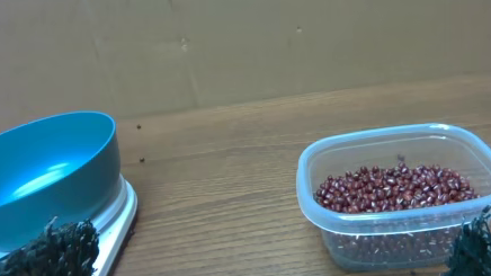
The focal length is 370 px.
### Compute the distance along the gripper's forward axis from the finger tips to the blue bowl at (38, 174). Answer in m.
Around 0.272 m

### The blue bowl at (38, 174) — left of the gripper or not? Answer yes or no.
Yes

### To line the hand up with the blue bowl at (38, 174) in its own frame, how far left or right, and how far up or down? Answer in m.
0.274 m to the left and 0.168 m down

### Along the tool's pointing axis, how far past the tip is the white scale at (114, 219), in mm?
Around 210 mm

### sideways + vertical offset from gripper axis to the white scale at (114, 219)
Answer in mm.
164 mm to the left and 178 mm down

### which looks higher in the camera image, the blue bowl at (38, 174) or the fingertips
The blue bowl at (38, 174)

